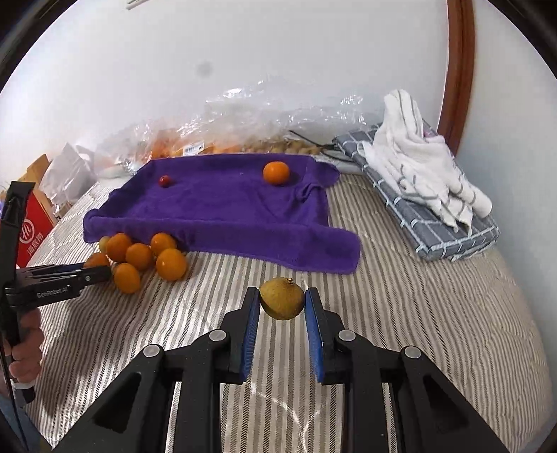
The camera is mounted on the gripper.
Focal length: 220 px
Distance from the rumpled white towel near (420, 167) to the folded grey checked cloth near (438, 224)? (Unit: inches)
Just about 3.3 in.
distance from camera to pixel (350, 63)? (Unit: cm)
The camera is 38.6 cm from pixel (350, 63).
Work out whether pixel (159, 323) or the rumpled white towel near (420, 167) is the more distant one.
The rumpled white towel near (420, 167) is more distant.
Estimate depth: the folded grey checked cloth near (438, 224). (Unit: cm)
About 23.7 cm.
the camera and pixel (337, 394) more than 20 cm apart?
no
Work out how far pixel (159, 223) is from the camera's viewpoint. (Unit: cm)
Roughly 23.0 cm from the viewpoint.
